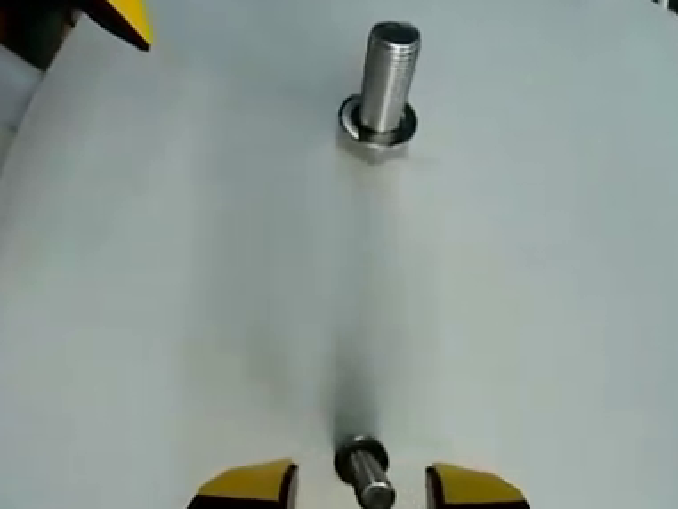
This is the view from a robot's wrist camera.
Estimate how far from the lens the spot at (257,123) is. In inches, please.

around 7.2 inches

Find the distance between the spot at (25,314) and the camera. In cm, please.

around 14.3 centimeters

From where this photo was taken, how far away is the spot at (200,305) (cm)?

around 14.7 centimeters

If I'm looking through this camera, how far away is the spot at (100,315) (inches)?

around 5.7 inches

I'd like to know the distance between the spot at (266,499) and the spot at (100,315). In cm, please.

around 11.8 centimeters

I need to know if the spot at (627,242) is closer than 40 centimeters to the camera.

yes

